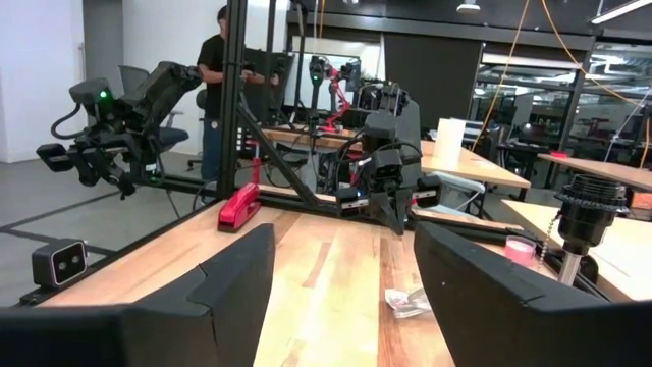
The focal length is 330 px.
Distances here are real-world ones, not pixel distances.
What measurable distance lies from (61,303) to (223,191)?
17.68 inches

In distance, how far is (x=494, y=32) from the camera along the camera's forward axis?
3489mm

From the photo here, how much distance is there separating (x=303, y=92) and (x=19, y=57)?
2776 millimetres

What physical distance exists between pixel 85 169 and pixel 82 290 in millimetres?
341

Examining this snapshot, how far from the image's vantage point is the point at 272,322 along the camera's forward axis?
0.397 metres

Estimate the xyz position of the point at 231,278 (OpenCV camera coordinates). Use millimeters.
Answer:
(-19, 20, 68)

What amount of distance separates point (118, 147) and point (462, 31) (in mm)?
3731

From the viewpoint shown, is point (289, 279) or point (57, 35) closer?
point (289, 279)

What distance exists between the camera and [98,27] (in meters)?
3.674

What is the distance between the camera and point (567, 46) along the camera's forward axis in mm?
3505

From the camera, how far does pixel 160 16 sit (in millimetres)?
3733

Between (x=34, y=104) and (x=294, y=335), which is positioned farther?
(x=34, y=104)

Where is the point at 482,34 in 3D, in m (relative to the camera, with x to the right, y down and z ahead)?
(1.688, -1.568, 3.496)

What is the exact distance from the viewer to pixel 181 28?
12.290ft

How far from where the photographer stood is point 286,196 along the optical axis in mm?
852

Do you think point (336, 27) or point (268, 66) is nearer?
point (268, 66)

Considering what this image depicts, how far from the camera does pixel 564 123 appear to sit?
143.37 inches
